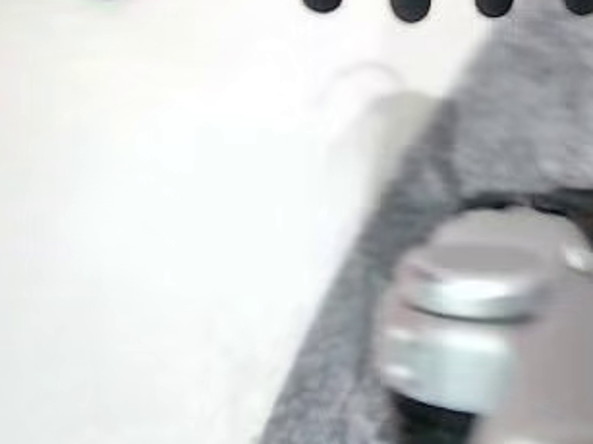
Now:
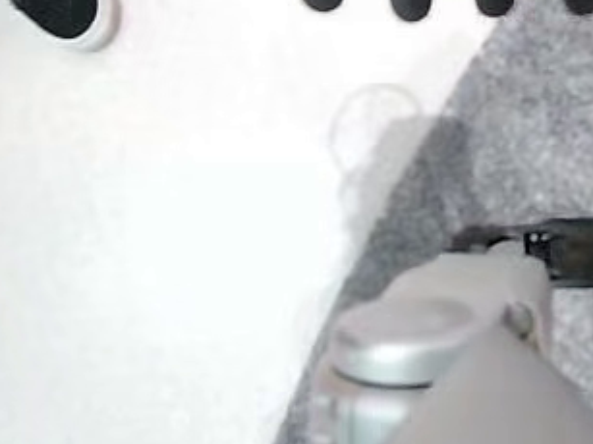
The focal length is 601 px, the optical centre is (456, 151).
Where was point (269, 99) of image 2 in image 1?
[284, 57]
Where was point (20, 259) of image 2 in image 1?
[30, 206]
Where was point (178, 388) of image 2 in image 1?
[187, 338]
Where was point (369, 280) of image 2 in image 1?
[379, 239]
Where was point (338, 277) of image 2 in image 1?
[348, 234]
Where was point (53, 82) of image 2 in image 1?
[65, 30]
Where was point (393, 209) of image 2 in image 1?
[404, 172]
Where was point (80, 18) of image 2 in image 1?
out of view
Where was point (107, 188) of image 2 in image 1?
[119, 139]
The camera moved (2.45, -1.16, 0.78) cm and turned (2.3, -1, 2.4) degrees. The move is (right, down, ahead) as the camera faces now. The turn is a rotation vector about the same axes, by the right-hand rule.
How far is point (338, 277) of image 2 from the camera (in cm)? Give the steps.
Match in image 1: (348, 234)
Lens distortion: small
Corrected for the turn = (348, 234) rotated by (-2.3, 1, -2.4) degrees = (362, 263)
Parallax in x = 362 − 338 = 24 px
Pixels from centre = 362 − 456 = -94 px
Depth = (focal length × move right − pixels from centre × move ahead) / parallax = (601 × 2.45 − (-94) × 0.78) / 24 = (1472.45 − (-73.32)) / 24 = 1545.77 / 24 = 64.4 cm
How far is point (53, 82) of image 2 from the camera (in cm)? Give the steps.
Match in image 1: (65, 30)
Lens distortion: small
Corrected for the turn = (65, 30) rotated by (-2.3, 1, -2.4) degrees = (78, 72)
Parallax in x = 78 − 53 = 25 px
Pixels from centre = 78 − 456 = -378 px
Depth = (focal length × move right − pixels from centre × move ahead) / parallax = (601 × 2.45 − (-378) × 0.78) / 25 = (1472.45 − (-294.84)) / 25 = 1767.29 / 25 = 70.7 cm
